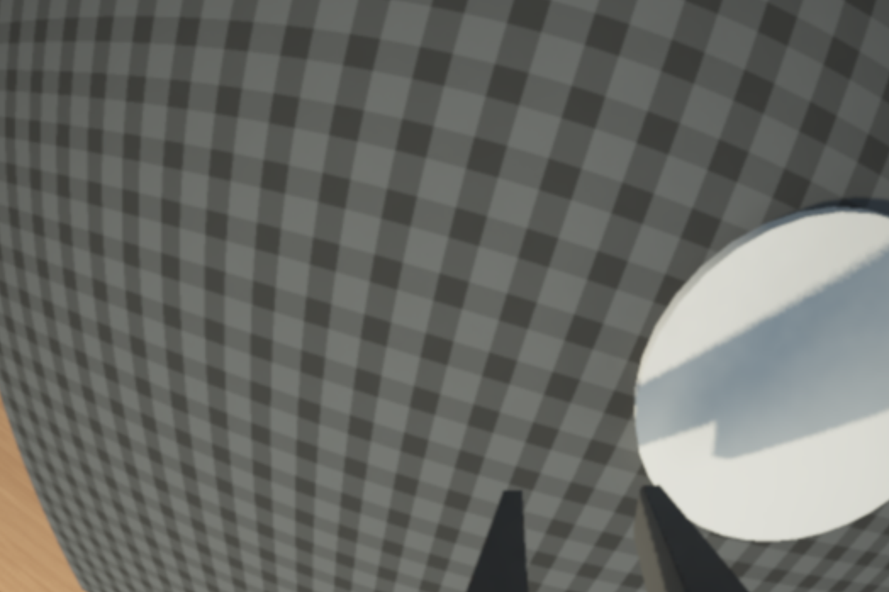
Sideways move to line up with the coaster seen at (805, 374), please.
A. 48 millimetres to the left
B. 48 millimetres to the right
Answer: B
I need the distance between the fingertips and point (548, 258).
A. 21 millimetres
B. 79 millimetres
C. 50 millimetres
D. 32 millimetres
Answer: C
Along the approach direction, how far is the coaster past the fingertips?
Answer: 7 millimetres.
Fingertips to point (258, 83), what's the distance?
A. 433 millimetres
B. 216 millimetres
C. 107 millimetres
D. 53 millimetres
Answer: C
